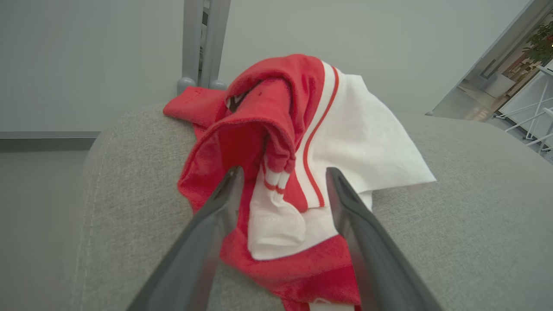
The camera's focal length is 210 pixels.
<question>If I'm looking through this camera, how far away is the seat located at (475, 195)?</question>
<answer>9.9 in.</answer>
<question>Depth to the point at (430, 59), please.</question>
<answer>27.0 in.</answer>
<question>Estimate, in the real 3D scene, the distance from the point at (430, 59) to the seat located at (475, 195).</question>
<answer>25.6 in.</answer>
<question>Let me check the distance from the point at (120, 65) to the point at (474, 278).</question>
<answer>24.3 in.</answer>
